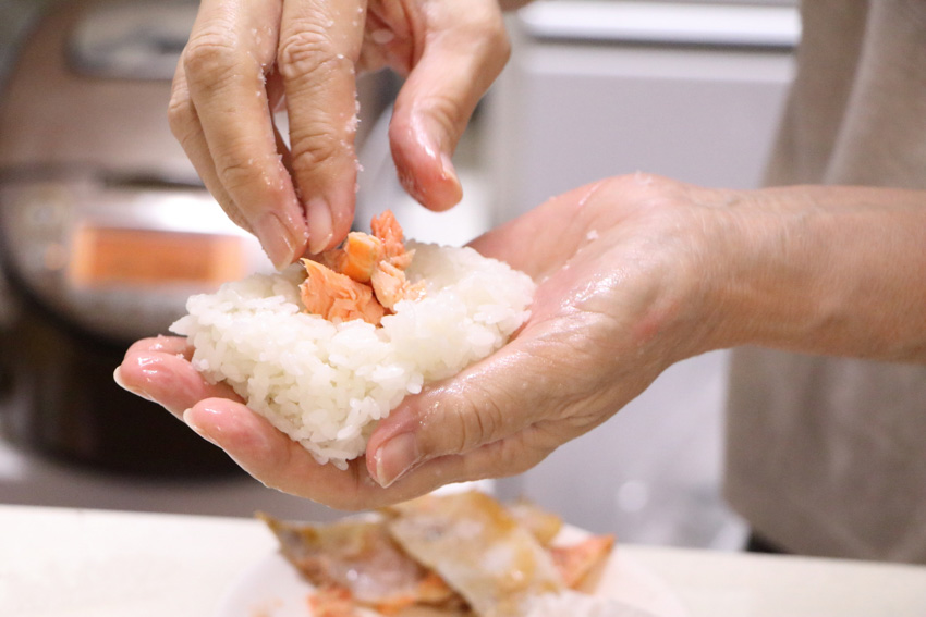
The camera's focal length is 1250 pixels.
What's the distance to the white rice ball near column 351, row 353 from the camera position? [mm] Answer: 343 mm
